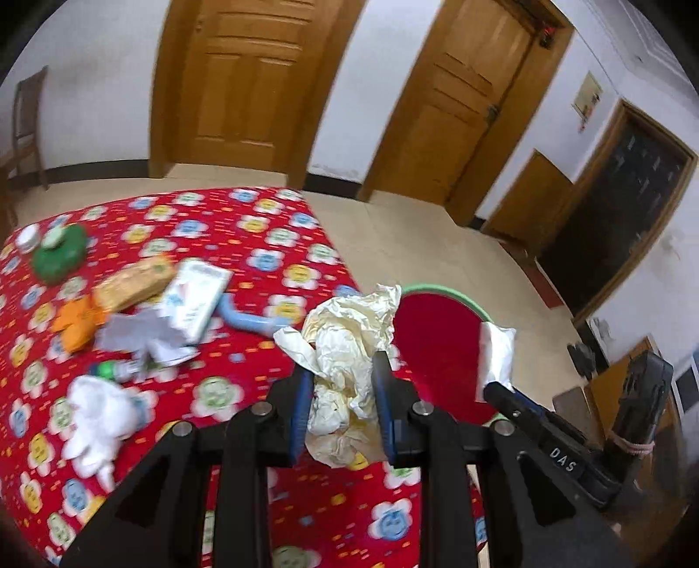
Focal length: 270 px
<question>Can you tell how far the point at <533, 374> is from the camera?</question>
<answer>approximately 1140 millimeters</answer>
<question>Can you tell how far the point at <506, 150> is from the camera?</question>
<answer>approximately 1492 millimeters</answer>
<question>Can you tell how far the point at <317, 339> is from the camera?</question>
<answer>approximately 115 millimeters</answer>
<question>Can you tell how far the point at <307, 380> is from the camera?</question>
<answer>approximately 96 millimeters</answer>
<question>Can you tell how far the point at <295, 259> is from the camera?</question>
<answer>approximately 314 millimeters</answer>
<question>Can you tell how far the point at <144, 336> is from the camera?</question>
<answer>approximately 152 millimeters</answer>
<question>How far is the point at <562, 292> from where the picture was taken?</question>
<answer>approximately 1939 millimeters</answer>
<question>Between the point at <506, 150> and the point at <562, 292>, what's the distance?</question>
<answer>approximately 1429 millimeters</answer>
